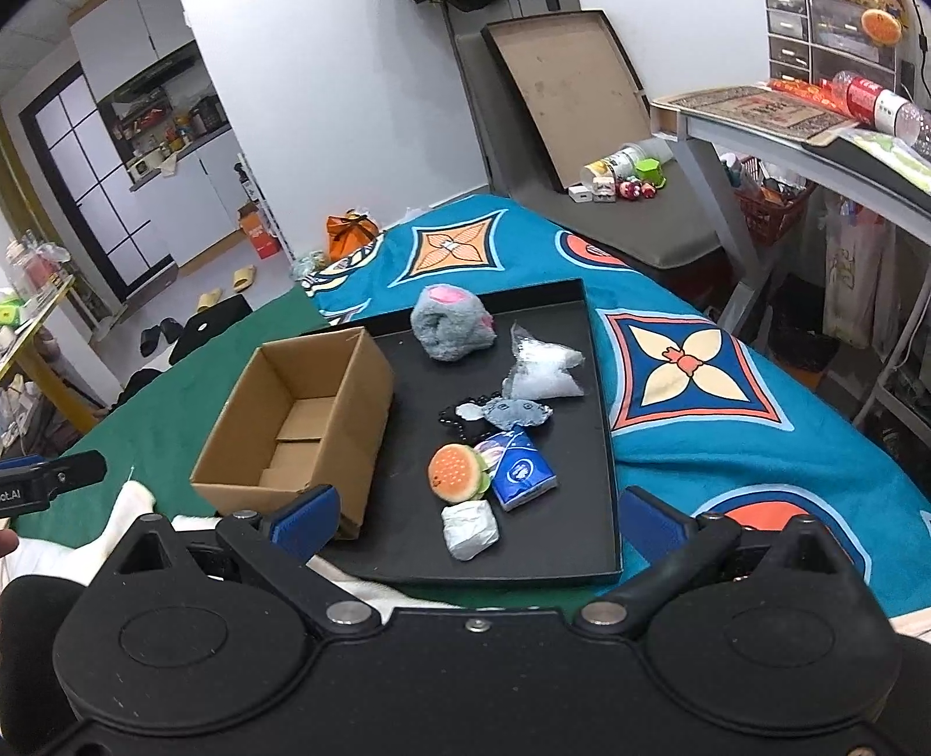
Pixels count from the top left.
<question>Wider than 0.1 m? I mean the white wrapped wad at <469, 529>.
a) Yes
b) No</question>
<answer>b)</answer>
<question>For the white wrapped wad at <469, 529> and the empty cardboard box at <302, 430>, whose distance to the camera is larger?
a) the empty cardboard box
b) the white wrapped wad</question>
<answer>a)</answer>
<question>Based on this photo, what's the distance between the white wrapped wad at <469, 529> and the empty cardboard box at <302, 430>?
a) 0.41 m
b) 0.26 m</question>
<answer>b)</answer>
<question>Estimate how far from the lens the burger plush at <457, 472> is.
a) 0.58 m
b) 0.37 m</question>
<answer>b)</answer>
<question>Taking depth into account, what's the distance between the blue tissue pack at <521, 472> and the black tray at <558, 557>?
a) 0.08 m
b) 0.06 m
c) 0.16 m
d) 0.11 m</question>
<answer>a)</answer>
<question>What distance is the blue patterned cover at <728, 406> from the camera at?
a) 0.20 m
b) 0.37 m</question>
<answer>b)</answer>
